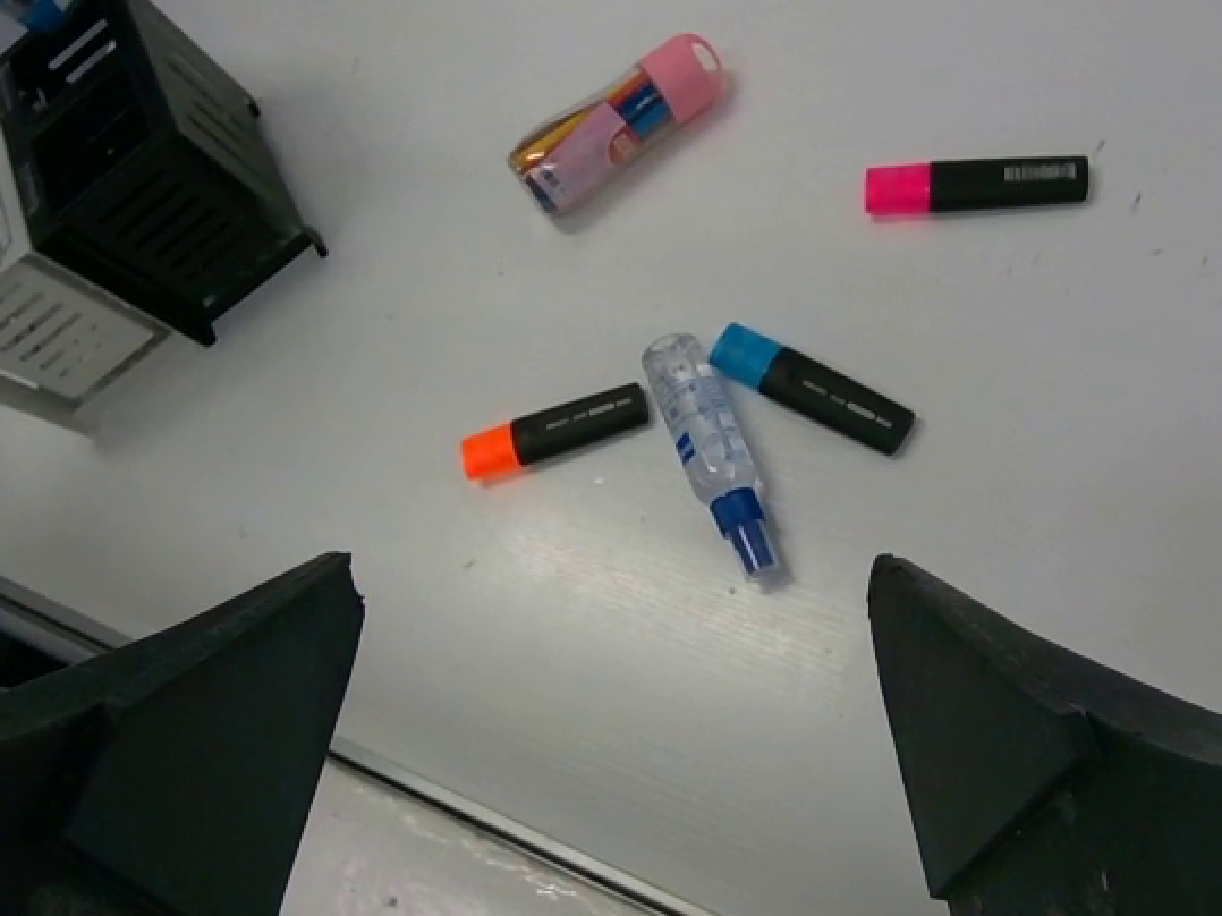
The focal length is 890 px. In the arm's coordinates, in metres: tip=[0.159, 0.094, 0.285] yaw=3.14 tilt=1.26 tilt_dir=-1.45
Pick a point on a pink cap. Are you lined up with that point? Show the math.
Pink cap: at (685, 75)
Spot straight below the gripper: (856, 714)
Gap right in the image ~ -0.062 m
Gap up in the image ~ 0.344 m
Image right, in the arm's axes = (cos(yaw), sin(yaw)) = (cos(3.14), sin(3.14)) = (-1.000, 0.002)
Image up, in the arm's axes = (-sin(yaw), cos(yaw)) = (-0.002, -1.000)
Move = gap right * image right + gap up * image up = -0.062 * (-1.000, 0.002) + 0.344 * (-0.002, -1.000) = (0.061, -0.344) m
New position = tip + move = (0.159, 0.094) + (0.061, -0.344) = (0.220, -0.250) m
Distance to move = sqrt(0.061**2 + (-0.344)**2) = 0.349 m
Lined up (within 0.02 m)? 0.349 >= 0.02, so no
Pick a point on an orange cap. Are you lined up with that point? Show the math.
Orange cap: at (490, 454)
Spot straight below the gripper: (856, 714)
Gap right in the image ~ -0.179 m
Gap up in the image ~ 0.138 m
Image right, in the arm's axes = (cos(yaw), sin(yaw)) = (cos(3.14), sin(3.14)) = (-1.000, 0.002)
Image up, in the arm's axes = (-sin(yaw), cos(yaw)) = (-0.002, -1.000)
Move = gap right * image right + gap up * image up = -0.179 * (-1.000, 0.002) + 0.138 * (-0.002, -1.000) = (0.179, -0.138) m
New position = tip + move = (0.159, 0.094) + (0.179, -0.138) = (0.338, -0.044) m
Distance to move = sqrt(0.179**2 + (-0.138)**2) = 0.226 m
Lined up (within 0.02 m)? 0.226 >= 0.02, so no
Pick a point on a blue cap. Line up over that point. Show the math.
Blue cap: at (747, 354)
Spot straight below the gripper: (856, 714)
Gap right in the image ~ -0.037 m
Gap up in the image ~ 0.172 m
Image right, in the arm's axes = (cos(yaw), sin(yaw)) = (cos(3.14), sin(3.14)) = (-1.000, 0.002)
Image up, in the arm's axes = (-sin(yaw), cos(yaw)) = (-0.002, -1.000)
Move = gap right * image right + gap up * image up = -0.037 * (-1.000, 0.002) + 0.172 * (-0.002, -1.000) = (0.037, -0.172) m
New position = tip + move = (0.159, 0.094) + (0.037, -0.172) = (0.196, -0.078) m
Distance to move = sqrt(0.037**2 + (-0.172)**2) = 0.176 m
Lined up before the move (within 0.02 m)? 0.176 >= 0.02, so no
